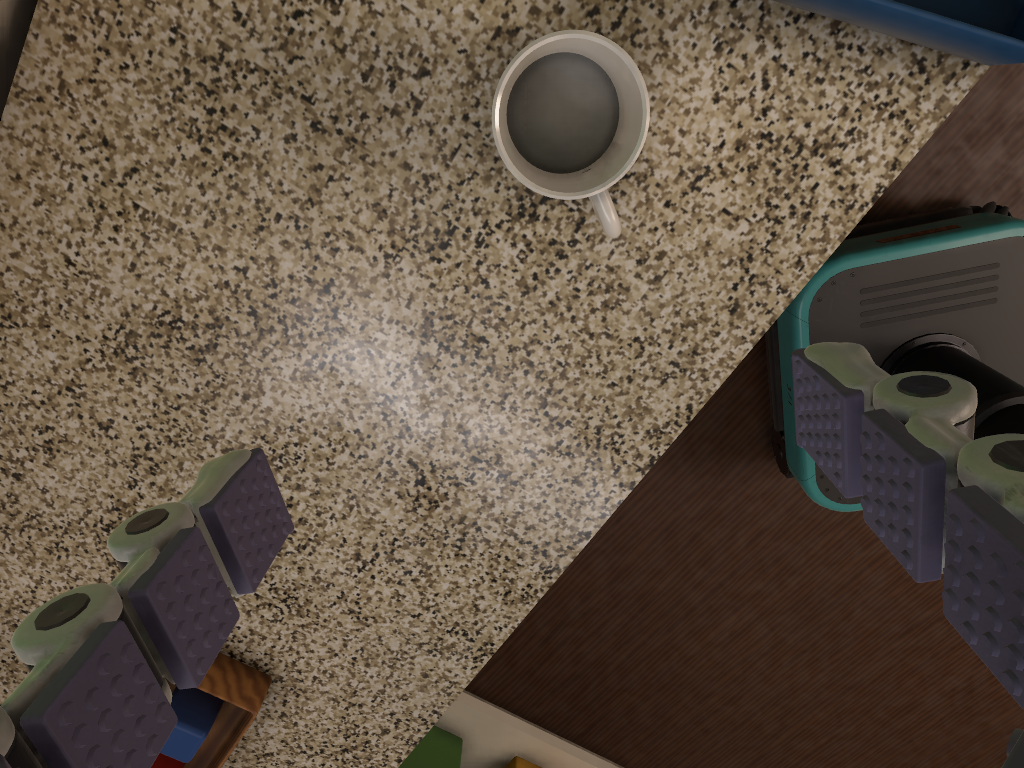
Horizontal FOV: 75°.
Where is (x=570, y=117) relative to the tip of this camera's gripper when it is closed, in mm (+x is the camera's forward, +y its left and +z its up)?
(314, -37, 198)

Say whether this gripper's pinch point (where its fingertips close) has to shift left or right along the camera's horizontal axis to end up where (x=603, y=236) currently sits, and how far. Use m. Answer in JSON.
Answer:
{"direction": "right", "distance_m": 0.066}

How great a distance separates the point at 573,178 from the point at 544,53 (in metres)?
0.079

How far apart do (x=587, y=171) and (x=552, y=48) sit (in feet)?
0.268

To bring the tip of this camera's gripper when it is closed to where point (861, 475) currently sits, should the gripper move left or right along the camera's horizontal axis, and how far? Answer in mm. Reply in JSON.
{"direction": "right", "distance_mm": 61}

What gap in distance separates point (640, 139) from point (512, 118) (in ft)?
0.386

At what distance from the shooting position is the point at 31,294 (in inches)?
20.79

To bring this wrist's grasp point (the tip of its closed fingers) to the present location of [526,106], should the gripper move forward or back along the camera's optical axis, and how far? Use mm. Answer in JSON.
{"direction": "forward", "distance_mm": 312}

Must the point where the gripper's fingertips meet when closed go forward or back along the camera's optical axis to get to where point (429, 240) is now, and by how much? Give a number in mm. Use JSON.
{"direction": "forward", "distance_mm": 356}

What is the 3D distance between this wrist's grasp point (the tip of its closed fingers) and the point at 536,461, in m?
0.433

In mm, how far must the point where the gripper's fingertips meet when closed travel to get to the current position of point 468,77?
385

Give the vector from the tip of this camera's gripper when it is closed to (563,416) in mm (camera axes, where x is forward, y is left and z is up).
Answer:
(412, -40, -14)

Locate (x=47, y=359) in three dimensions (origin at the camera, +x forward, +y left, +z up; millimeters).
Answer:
(550, 382, 20)

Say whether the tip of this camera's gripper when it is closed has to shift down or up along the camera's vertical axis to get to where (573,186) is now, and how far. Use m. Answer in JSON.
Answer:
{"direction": "up", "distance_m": 0.137}

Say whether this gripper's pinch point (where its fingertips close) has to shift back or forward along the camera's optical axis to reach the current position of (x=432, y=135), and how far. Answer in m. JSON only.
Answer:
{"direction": "forward", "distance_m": 0.326}

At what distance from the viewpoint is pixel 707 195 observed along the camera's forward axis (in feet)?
1.600

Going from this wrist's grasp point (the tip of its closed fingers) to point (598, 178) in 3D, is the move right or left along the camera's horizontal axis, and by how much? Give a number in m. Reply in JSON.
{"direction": "right", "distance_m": 0.051}

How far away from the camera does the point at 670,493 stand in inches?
65.29

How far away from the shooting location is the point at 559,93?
457mm

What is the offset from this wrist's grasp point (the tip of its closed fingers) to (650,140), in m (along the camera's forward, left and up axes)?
(0.325, -0.095, 0.186)
